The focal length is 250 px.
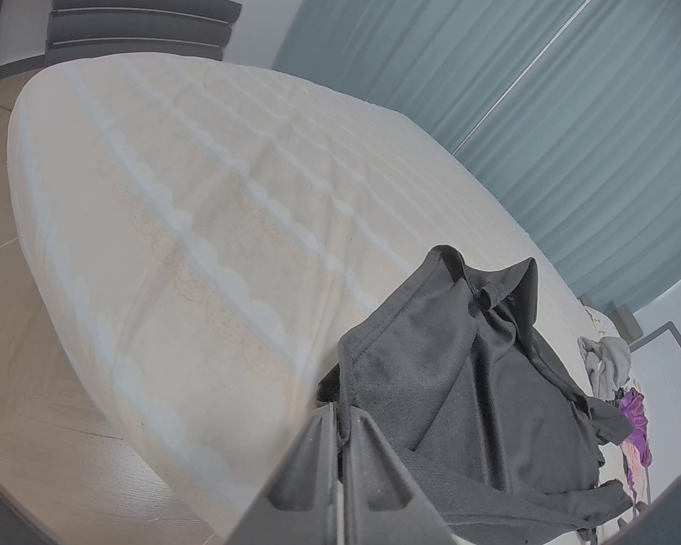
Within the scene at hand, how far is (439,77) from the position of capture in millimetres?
1237

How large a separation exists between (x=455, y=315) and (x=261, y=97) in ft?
1.32

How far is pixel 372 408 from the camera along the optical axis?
0.399 ft

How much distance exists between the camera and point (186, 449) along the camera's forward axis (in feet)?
0.28

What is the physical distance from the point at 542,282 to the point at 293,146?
0.76 meters

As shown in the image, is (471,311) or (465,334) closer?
(465,334)

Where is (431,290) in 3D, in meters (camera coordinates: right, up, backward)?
(0.084, -0.016, -0.225)

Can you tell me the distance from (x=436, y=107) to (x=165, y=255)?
1.71m

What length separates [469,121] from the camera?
1274 mm

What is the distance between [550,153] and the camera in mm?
1110

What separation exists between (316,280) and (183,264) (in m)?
0.09

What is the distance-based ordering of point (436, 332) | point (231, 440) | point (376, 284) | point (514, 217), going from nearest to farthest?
point (231, 440) < point (436, 332) < point (376, 284) < point (514, 217)

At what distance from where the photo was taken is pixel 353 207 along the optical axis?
10.25 inches

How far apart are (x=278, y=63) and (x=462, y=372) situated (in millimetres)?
2435

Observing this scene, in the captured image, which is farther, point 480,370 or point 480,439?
point 480,370

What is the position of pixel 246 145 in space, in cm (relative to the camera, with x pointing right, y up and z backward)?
(-9.4, 12.8, -23.0)

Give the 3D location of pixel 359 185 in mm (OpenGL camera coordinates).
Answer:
(23, 106, -300)

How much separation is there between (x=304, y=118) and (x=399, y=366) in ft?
1.25

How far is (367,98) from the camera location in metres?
1.52

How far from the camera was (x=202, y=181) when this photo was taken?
0.17 meters

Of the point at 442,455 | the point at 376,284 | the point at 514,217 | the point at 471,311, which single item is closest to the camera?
the point at 442,455

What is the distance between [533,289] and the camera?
0.25 m
